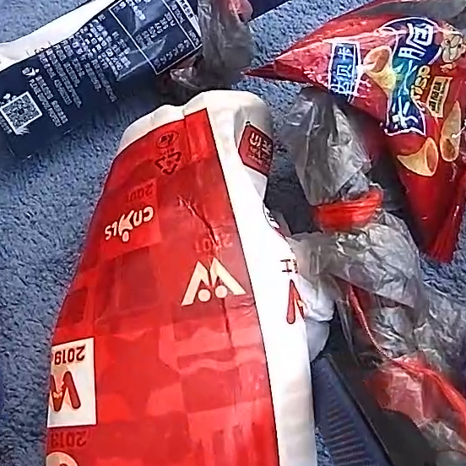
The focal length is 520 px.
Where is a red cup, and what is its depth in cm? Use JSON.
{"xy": [184, 355], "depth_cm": 10.9}
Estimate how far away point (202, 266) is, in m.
0.117
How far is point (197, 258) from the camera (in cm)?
11.8
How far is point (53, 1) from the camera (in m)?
0.298
